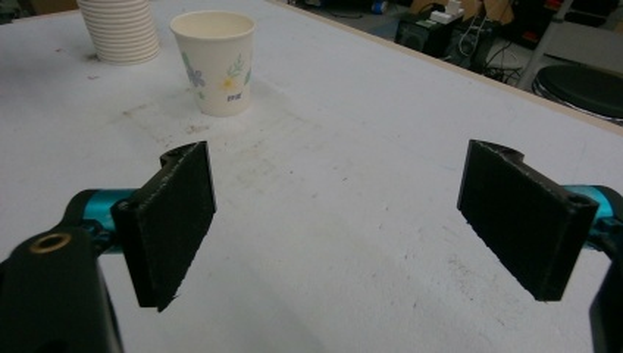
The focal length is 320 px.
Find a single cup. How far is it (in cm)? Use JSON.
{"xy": [215, 62], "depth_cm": 27.4}
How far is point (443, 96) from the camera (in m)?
0.382
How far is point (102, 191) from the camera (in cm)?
8.1
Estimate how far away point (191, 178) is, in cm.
9.4
